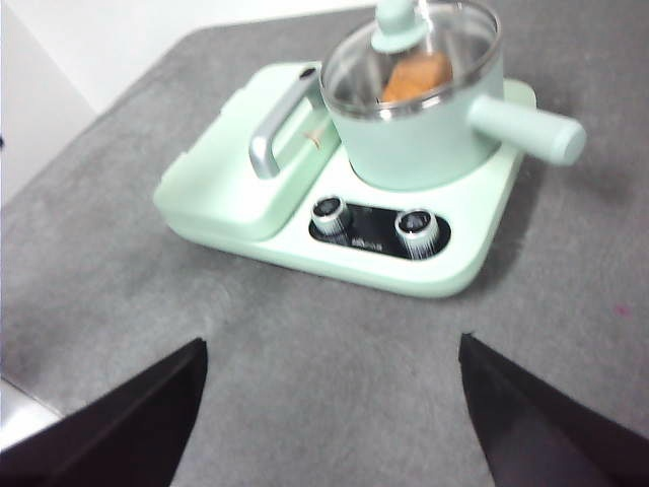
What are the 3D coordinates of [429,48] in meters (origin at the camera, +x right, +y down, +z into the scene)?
(0.083, -0.167, 0.396)

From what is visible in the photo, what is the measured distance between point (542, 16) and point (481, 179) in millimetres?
370

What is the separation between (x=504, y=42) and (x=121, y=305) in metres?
0.59

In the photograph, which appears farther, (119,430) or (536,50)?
(536,50)

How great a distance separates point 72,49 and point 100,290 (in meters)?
1.16

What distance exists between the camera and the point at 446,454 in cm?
31.8

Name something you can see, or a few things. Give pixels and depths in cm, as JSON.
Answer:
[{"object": "potatoes", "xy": [419, 76], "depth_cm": 37.5}, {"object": "lid", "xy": [421, 51], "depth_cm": 38.9}]

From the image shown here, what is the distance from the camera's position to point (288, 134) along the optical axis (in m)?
0.46

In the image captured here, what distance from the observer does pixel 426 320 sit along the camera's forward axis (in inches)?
15.31

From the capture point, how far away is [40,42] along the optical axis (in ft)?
4.70

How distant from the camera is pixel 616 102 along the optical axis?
1.559 feet

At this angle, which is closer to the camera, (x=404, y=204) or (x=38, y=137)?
(x=404, y=204)

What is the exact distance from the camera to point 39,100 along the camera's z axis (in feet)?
4.82

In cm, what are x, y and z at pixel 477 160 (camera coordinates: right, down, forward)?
(12.5, -7.0, 39.6)

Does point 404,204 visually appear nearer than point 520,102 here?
Yes

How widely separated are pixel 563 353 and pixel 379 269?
0.484 ft

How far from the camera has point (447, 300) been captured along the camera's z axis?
1.292 ft

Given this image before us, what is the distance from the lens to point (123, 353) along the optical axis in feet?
1.59
